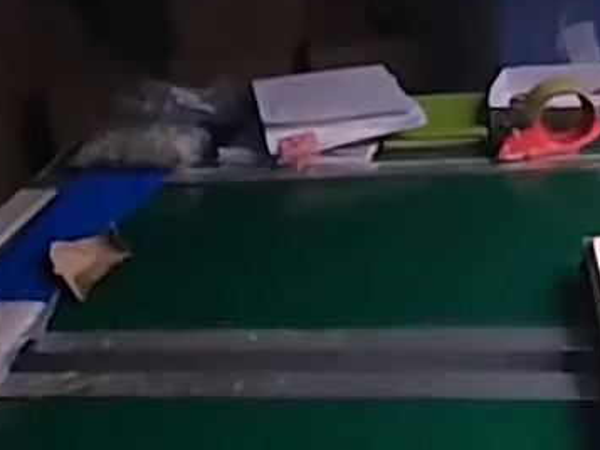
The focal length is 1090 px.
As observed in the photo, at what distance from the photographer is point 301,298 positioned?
56.13 inches

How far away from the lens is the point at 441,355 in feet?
3.360

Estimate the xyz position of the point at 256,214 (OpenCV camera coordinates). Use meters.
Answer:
(-0.056, -0.014, 1.437)

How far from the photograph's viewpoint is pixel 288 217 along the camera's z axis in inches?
57.27

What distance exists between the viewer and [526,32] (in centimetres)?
230.4

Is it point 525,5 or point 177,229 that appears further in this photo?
point 525,5

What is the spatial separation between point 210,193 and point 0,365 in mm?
465

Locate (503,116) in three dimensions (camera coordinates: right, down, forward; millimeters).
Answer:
(270, -143, 1440)

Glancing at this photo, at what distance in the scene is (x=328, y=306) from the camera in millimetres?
1427

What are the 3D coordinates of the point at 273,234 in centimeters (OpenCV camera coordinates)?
(-3.5, 1.3, 144.2)

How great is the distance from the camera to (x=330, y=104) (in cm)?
143.0

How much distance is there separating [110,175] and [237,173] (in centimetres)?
16.4

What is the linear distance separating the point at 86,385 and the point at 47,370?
52 mm

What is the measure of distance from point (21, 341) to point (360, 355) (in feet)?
1.051

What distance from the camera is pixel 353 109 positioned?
4.656 ft

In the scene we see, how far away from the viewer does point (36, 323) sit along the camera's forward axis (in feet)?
3.503

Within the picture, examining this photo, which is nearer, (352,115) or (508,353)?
(508,353)

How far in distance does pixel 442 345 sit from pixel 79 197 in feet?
1.821

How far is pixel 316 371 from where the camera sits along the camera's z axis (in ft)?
3.336

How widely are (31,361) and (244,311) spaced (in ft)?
1.341

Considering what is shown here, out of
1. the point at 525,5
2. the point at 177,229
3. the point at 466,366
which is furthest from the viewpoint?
the point at 525,5

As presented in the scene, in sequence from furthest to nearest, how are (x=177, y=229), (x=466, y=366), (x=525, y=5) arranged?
(x=525, y=5), (x=177, y=229), (x=466, y=366)
